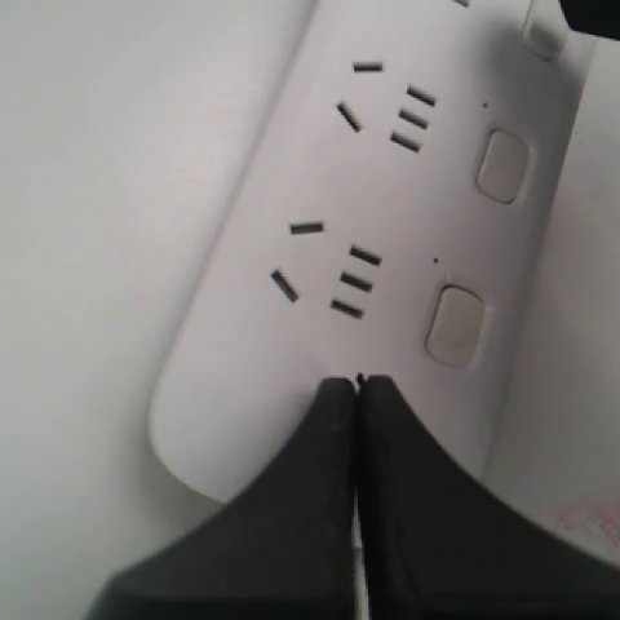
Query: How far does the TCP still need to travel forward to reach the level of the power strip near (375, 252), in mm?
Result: approximately 39mm
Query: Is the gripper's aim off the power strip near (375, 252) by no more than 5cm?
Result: yes
